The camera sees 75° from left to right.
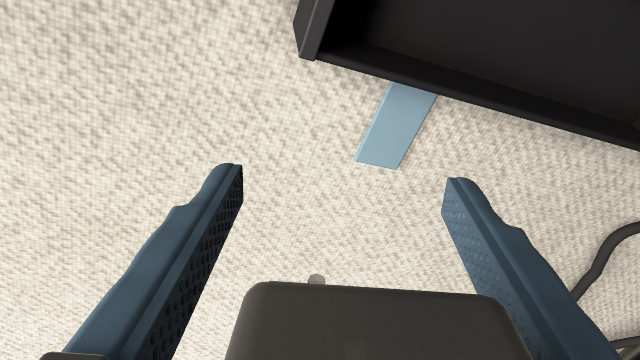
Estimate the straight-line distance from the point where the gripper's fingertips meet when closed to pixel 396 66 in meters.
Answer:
0.120

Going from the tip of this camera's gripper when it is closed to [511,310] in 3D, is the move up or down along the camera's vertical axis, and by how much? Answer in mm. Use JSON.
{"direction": "down", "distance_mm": 28}

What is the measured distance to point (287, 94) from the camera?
0.981 ft

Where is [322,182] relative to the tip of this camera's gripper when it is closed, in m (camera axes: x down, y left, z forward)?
(-0.002, 0.007, 0.187)

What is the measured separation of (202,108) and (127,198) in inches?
4.25

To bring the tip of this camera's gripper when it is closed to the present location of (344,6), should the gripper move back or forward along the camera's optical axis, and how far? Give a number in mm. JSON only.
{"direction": "forward", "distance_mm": 89}

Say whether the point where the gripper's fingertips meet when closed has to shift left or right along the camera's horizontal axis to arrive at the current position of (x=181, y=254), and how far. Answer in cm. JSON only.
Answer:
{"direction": "left", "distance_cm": 4.5}

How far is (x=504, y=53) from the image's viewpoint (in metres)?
0.291

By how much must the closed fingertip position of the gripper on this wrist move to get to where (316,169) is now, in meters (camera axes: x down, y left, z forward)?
(-0.012, 0.012, 0.177)

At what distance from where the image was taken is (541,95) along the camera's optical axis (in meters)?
0.317

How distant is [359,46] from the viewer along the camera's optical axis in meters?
0.262

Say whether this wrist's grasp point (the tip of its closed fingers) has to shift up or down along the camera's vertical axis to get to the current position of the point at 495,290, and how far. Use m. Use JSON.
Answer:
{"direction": "down", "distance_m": 0.026}

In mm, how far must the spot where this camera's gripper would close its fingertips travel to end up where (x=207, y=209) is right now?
59

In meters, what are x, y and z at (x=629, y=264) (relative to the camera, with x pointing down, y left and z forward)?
(0.100, -0.367, 0.492)

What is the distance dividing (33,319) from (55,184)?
0.626ft

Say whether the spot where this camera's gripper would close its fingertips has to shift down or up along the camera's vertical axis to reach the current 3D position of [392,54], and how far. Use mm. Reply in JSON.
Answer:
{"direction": "up", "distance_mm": 86}

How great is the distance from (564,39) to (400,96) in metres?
0.118

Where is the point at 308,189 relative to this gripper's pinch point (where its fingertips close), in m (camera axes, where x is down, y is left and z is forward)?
(0.004, 0.019, 0.190)

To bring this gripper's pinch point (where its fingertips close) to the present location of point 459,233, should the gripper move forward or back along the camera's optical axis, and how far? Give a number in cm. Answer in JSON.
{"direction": "back", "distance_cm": 2.3}

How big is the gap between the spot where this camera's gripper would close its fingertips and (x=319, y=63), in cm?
14.6
